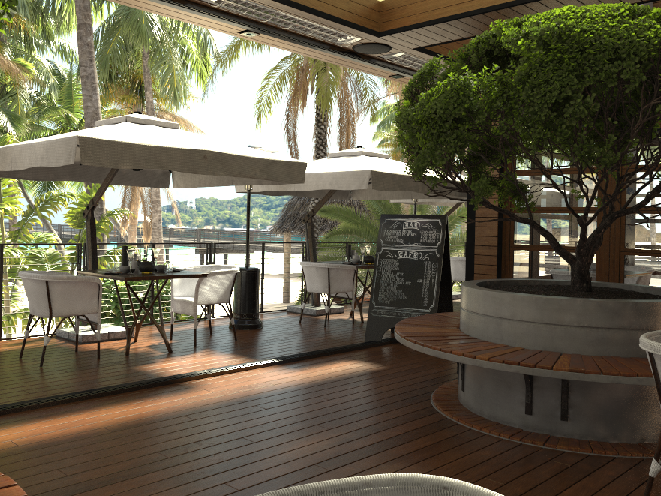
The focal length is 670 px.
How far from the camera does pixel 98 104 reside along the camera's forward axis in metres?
13.7

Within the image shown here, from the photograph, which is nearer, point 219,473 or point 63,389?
point 219,473

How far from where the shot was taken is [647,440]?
157 inches

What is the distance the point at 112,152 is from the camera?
5037mm

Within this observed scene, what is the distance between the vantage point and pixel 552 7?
202 inches

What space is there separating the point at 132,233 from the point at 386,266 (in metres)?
23.9

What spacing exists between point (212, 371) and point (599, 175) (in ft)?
15.7

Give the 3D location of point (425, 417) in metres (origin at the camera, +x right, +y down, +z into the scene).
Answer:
(0.63, 1.12, 4.44)

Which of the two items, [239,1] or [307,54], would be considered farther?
[307,54]

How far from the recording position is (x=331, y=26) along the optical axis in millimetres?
5709

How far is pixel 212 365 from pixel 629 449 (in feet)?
11.2

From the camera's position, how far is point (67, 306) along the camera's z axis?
5.73 meters

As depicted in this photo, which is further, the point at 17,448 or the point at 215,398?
the point at 215,398

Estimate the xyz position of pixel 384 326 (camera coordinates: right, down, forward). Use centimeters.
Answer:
(58, 84, 715)

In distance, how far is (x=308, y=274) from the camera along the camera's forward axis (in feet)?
27.3

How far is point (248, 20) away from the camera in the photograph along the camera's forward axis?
18.2 ft

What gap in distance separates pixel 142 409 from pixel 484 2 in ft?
13.0

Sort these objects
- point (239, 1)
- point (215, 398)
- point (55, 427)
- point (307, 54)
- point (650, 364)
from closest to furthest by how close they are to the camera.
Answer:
point (650, 364), point (55, 427), point (215, 398), point (239, 1), point (307, 54)

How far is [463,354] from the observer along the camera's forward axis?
3.93 metres

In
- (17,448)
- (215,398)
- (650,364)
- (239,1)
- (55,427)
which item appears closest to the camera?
(650,364)

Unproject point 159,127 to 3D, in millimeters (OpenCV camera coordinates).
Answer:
(-1618, -1135, 6229)

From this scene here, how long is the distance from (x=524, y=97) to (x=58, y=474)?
3.04 m

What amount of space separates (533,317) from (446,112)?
1.38 meters
